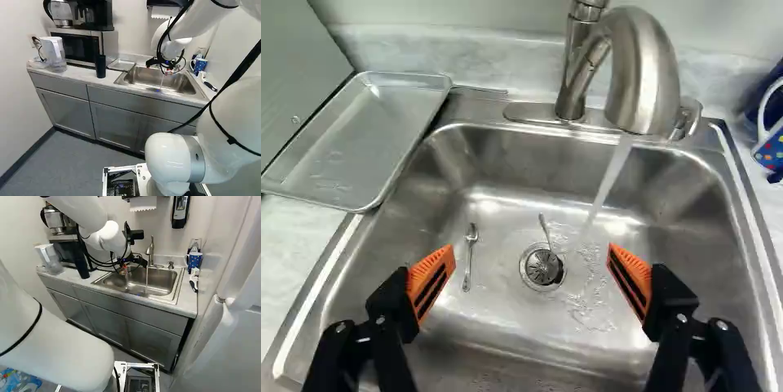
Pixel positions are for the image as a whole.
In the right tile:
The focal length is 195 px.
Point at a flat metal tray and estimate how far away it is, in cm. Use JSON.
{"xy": [363, 143], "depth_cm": 36.5}
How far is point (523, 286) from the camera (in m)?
0.454
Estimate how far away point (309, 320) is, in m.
0.234
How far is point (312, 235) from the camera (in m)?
0.284
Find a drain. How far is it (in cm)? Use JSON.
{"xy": [541, 267], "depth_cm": 47.2}
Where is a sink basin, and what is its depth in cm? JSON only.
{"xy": [494, 314], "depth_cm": 42.8}
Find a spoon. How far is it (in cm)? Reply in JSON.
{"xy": [472, 235], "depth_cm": 49.0}
